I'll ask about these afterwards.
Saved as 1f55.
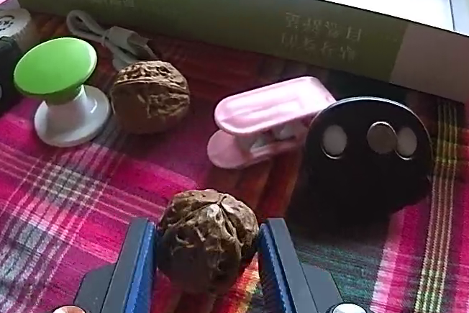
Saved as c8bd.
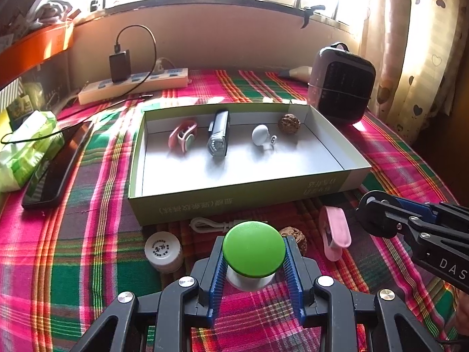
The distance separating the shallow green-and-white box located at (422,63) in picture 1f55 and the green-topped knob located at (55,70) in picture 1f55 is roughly 15 cm.
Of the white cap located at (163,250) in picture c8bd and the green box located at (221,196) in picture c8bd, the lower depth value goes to the white cap.
